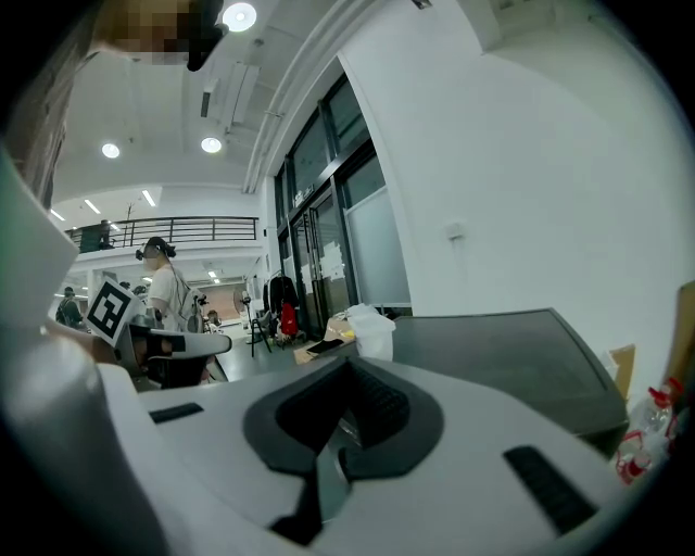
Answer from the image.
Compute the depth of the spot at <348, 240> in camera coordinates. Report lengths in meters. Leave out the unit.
2.02
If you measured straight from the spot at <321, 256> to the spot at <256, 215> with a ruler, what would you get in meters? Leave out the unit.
3.64
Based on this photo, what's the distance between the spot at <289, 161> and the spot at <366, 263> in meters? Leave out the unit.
3.57
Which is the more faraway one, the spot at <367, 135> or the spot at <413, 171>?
spot at <367, 135>
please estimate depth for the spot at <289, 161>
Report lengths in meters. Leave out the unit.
3.46
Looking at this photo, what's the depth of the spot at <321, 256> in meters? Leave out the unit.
2.55
